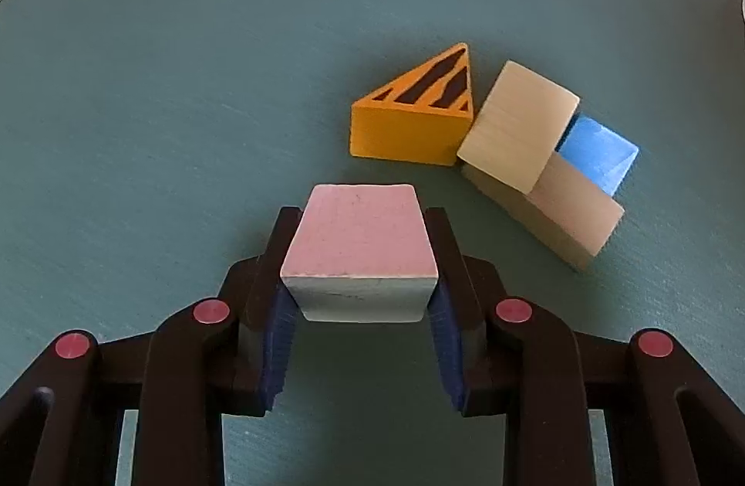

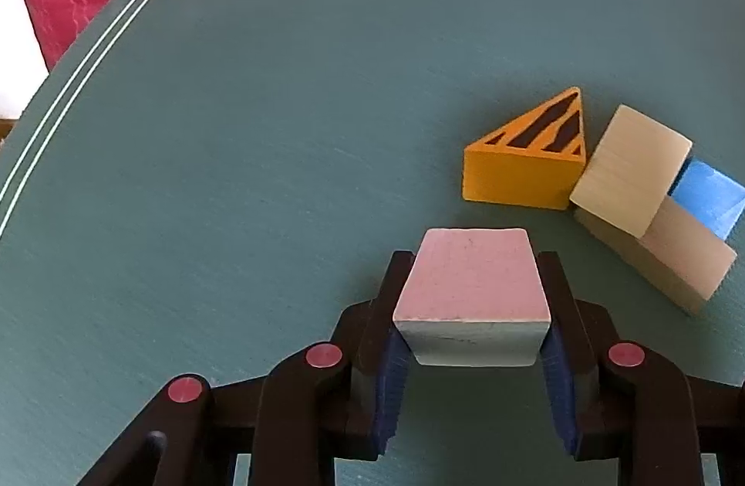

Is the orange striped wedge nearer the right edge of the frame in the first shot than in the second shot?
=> no
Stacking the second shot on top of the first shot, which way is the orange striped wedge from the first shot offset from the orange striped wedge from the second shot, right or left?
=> left
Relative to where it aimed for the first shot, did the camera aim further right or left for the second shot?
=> left
